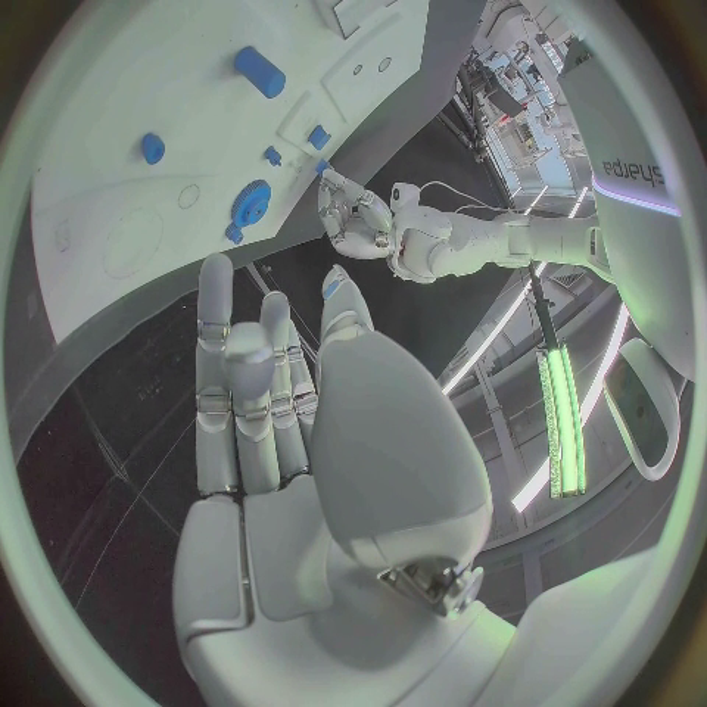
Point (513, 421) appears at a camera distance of 208.0 centimeters.
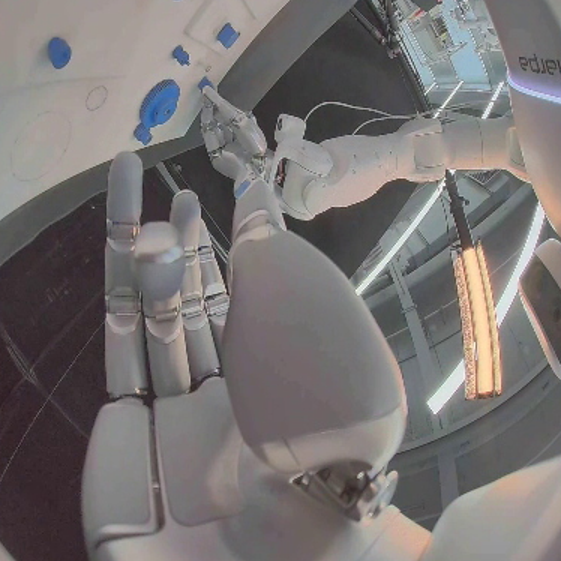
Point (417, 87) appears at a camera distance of 52.6 centimeters.
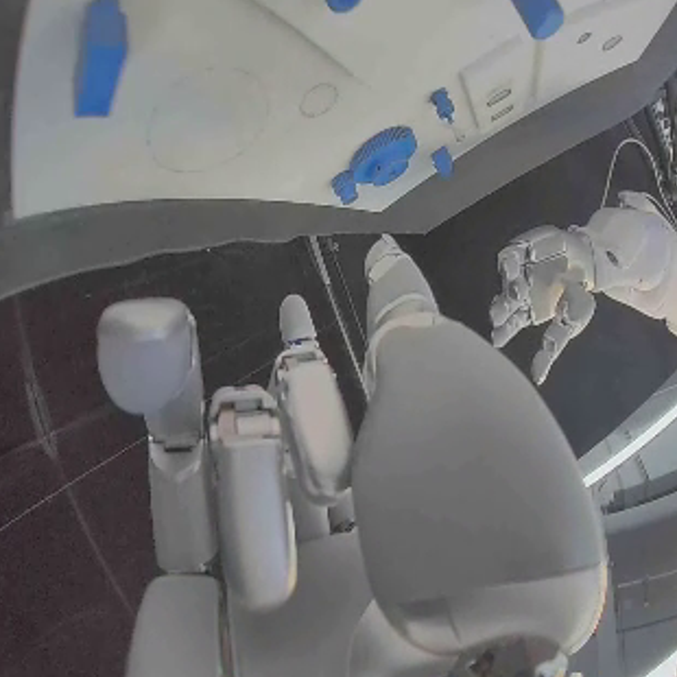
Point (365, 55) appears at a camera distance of 12.1 centimeters.
